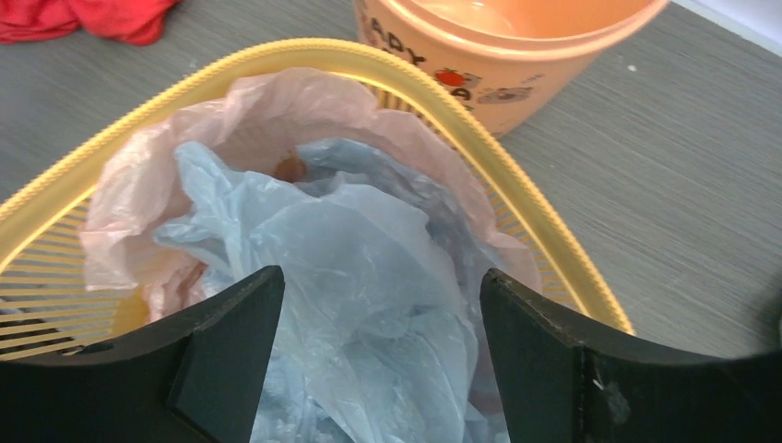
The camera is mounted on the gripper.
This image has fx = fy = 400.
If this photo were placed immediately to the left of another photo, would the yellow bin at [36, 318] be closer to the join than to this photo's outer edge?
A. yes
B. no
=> B.
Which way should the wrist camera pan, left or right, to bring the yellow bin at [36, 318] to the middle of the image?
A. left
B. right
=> A.
